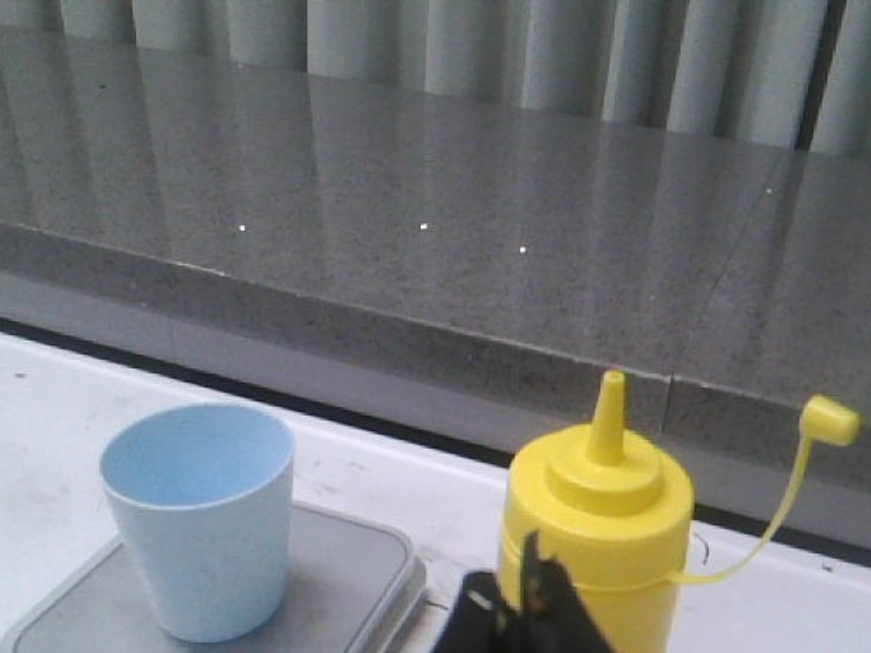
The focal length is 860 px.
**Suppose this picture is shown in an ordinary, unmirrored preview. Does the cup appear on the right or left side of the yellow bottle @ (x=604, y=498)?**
Left

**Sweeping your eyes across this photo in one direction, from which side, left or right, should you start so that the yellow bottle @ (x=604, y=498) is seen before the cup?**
Right

